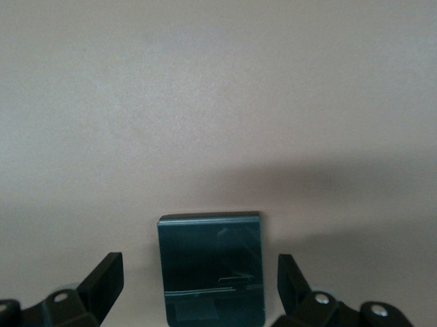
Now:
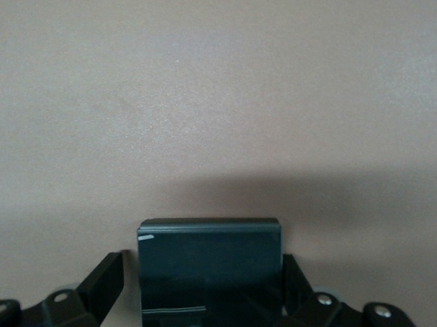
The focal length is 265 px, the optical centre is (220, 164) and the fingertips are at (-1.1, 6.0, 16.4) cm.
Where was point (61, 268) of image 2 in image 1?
[98, 255]
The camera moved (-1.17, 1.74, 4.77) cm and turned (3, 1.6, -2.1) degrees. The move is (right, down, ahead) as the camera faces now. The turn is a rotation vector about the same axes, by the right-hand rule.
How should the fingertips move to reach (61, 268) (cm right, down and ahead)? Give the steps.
In image 1: (98, 255)
Lens distortion: small
Corrected for the turn = (98, 255) rotated by (-3, -1.6, 2.1) degrees = (83, 267)
Parallax in x = 83 - 61 = 22 px
Pixels from centre = 83 - 220 = -137 px
Depth = (focal length * move right - pixels from centre * move ahead) / parallax = (265 * (-1.17) - (-137) * 4.77) / 22 = (-310.05 - (-653.49)) / 22 = 343.44 / 22 = 15.6 cm
Right of the camera ≈ -9.5 cm
Down from the camera ≈ 6.2 cm
Offset = (right, down, depth) - fingertips = (-9.5, 6.2, 15.6) - (-1.1, 6.0, 16.4) = (-8.4, 0.2, -0.8) cm
Would closing now pinch that exact spot? no
